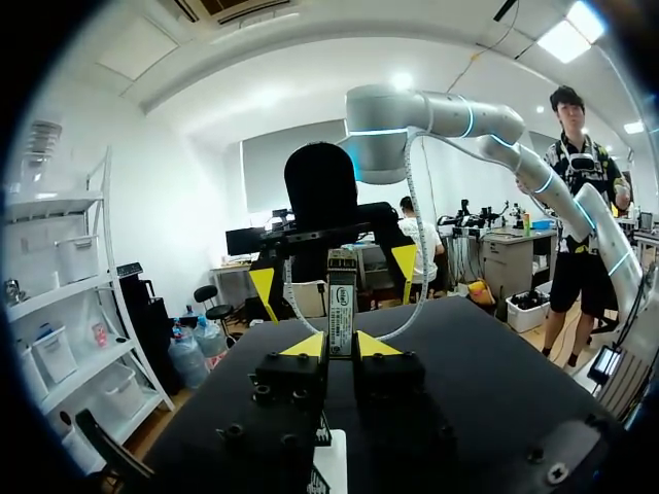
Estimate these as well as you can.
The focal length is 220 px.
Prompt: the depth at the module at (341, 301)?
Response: 0.124 m

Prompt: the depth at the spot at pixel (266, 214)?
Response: 2.966 m

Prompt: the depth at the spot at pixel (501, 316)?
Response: 1.482 m

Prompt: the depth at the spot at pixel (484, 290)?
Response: 1.398 m

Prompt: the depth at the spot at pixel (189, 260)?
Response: 2.033 m

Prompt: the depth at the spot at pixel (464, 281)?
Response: 2.143 m

